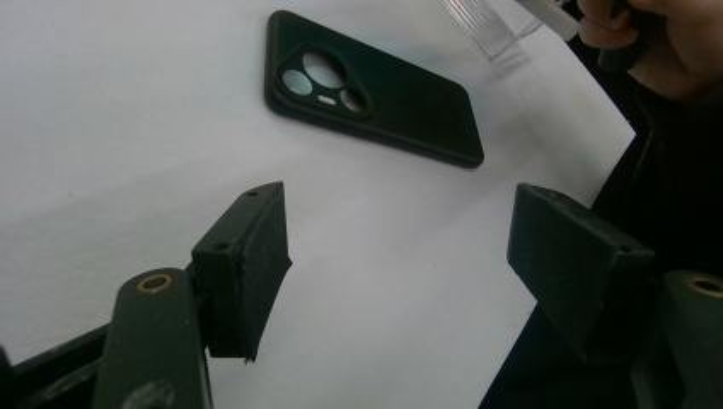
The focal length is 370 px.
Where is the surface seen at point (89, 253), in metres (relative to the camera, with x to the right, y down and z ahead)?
(-0.100, 0.018, 0.135)

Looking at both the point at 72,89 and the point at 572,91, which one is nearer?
the point at 72,89

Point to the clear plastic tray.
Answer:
(493, 26)

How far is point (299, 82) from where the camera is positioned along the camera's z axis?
0.211m

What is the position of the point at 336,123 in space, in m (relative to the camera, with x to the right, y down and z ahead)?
(-0.014, -0.047, 0.214)

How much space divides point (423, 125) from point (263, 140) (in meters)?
0.112

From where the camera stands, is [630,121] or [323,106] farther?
[630,121]

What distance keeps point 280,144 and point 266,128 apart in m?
0.011

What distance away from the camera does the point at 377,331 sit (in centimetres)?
18.2

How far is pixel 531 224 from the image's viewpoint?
0.098 meters

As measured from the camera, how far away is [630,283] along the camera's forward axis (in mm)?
71

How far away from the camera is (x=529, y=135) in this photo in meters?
0.343

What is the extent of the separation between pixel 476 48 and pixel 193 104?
0.942ft

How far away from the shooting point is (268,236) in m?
0.084

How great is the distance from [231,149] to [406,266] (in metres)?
0.112

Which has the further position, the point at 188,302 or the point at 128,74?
the point at 128,74

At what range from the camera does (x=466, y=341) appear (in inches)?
8.18

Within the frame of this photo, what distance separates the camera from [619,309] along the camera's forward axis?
7.2cm

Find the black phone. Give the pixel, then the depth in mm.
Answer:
[370,86], 240 mm
